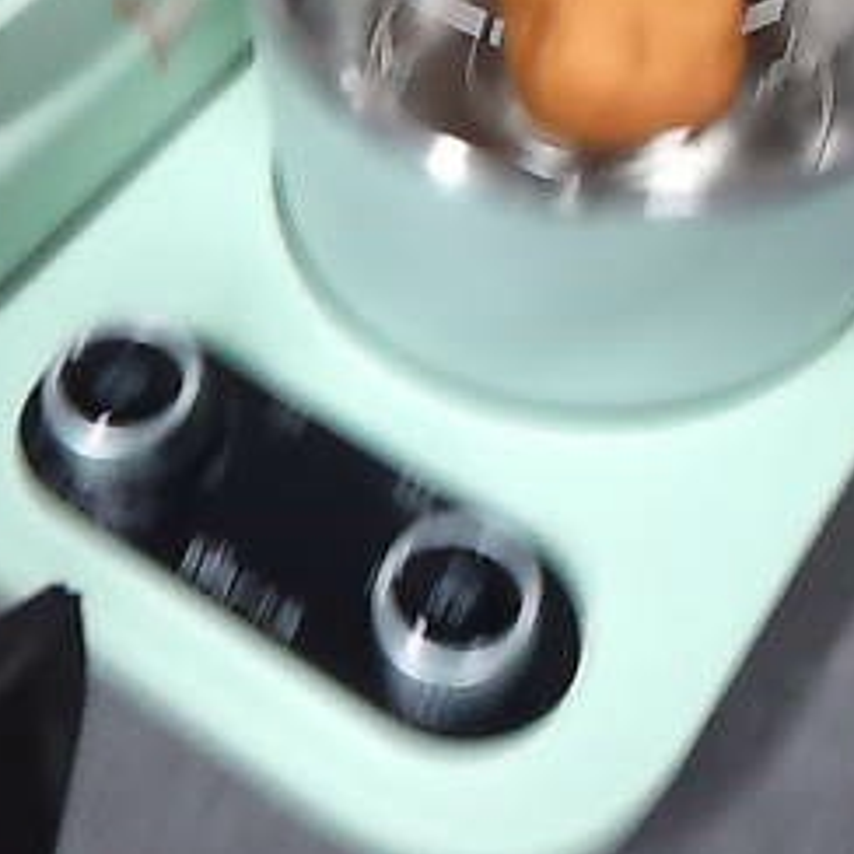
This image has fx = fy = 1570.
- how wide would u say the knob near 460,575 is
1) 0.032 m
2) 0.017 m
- 1) 0.032 m
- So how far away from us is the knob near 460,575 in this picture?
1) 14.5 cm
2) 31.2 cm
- 2) 31.2 cm
